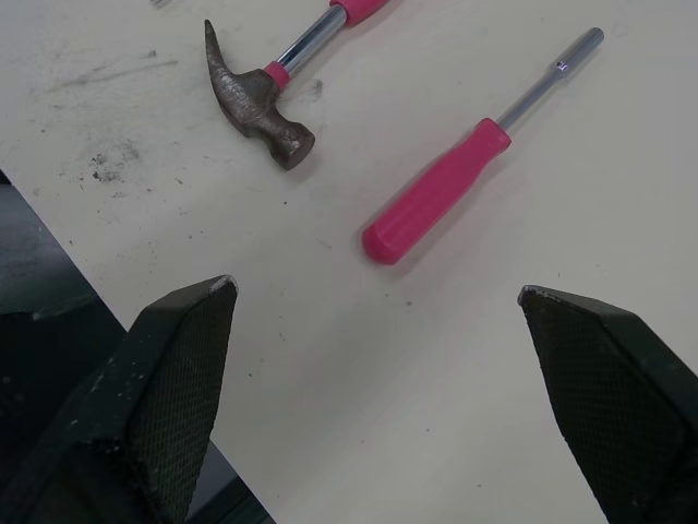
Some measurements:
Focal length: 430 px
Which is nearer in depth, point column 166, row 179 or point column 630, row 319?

Point column 630, row 319.

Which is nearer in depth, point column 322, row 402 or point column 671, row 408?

Point column 671, row 408.

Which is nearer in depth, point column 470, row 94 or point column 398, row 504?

Point column 398, row 504.

